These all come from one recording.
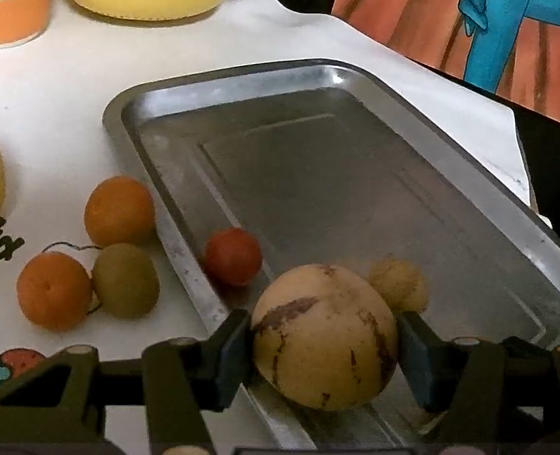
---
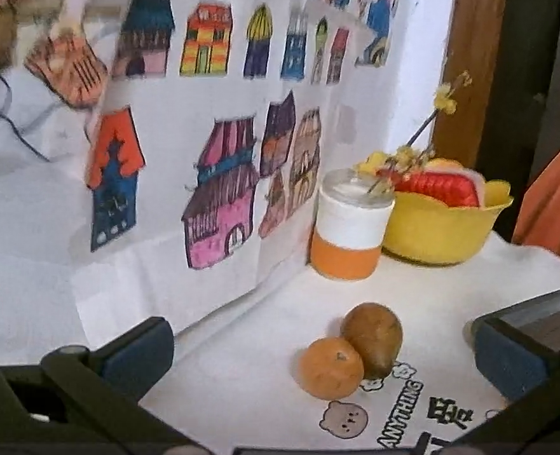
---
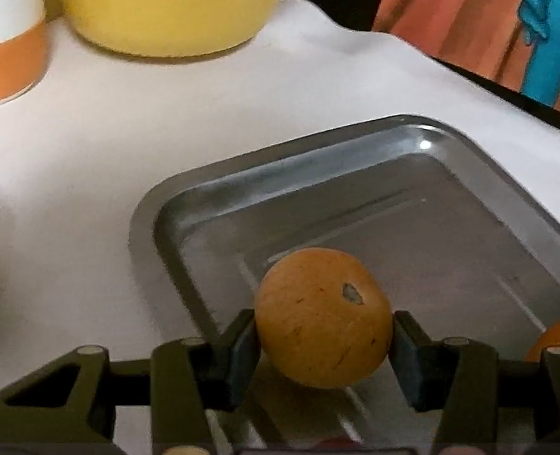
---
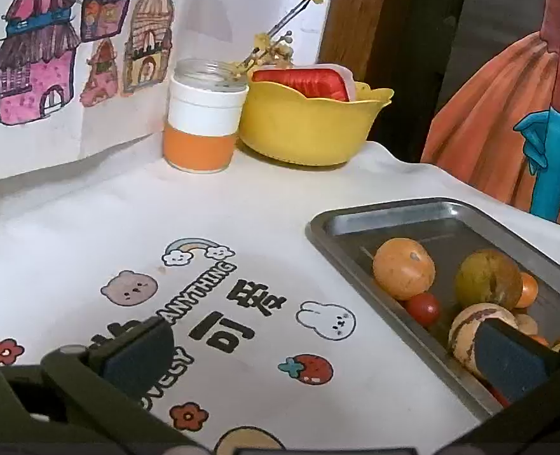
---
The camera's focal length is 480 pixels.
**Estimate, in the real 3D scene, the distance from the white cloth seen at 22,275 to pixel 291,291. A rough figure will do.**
19 centimeters

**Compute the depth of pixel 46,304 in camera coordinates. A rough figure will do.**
27 centimeters

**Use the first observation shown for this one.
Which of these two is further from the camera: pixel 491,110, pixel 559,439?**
Pixel 491,110

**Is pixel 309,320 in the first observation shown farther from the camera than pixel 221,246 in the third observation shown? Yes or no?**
No

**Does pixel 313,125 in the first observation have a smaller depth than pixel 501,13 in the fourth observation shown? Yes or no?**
Yes

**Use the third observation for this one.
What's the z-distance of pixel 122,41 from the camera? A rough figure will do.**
29 centimeters

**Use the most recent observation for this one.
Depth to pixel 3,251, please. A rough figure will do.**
30 centimeters

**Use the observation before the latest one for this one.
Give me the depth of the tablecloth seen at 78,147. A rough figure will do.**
24 centimeters

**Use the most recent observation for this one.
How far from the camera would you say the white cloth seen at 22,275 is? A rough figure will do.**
28 centimeters

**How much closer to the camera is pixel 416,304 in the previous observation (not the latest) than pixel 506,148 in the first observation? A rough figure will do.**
17 centimeters

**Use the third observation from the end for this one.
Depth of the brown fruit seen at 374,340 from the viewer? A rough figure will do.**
35 centimeters

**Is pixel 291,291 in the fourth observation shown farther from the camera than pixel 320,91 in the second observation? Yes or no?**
No

